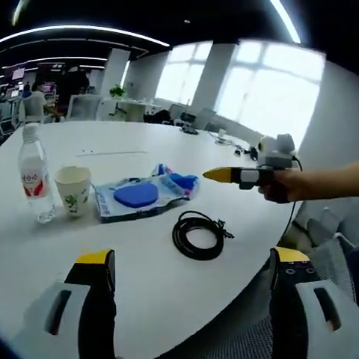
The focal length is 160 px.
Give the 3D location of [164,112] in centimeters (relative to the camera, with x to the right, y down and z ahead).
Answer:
(-28.3, -119.8, 265.7)

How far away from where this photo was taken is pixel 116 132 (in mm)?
791

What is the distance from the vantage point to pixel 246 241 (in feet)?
1.063

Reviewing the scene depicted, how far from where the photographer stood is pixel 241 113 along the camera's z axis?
2.376 metres

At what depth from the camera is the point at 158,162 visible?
58.3cm

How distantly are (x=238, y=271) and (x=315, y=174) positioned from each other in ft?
0.793

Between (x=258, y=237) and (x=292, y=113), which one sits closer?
(x=258, y=237)

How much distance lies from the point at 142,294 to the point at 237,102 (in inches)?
113.28

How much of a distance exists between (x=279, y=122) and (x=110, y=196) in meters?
2.438

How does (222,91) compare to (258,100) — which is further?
(222,91)

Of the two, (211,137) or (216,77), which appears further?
(216,77)

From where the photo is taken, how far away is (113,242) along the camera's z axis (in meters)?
0.241

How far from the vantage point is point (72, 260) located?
0.595ft

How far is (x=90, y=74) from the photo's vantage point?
404.9 cm

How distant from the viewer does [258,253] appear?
0.959 ft

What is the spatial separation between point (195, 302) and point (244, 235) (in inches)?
8.39

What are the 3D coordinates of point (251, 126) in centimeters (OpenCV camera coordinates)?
(114.6, -86.4, 228.4)
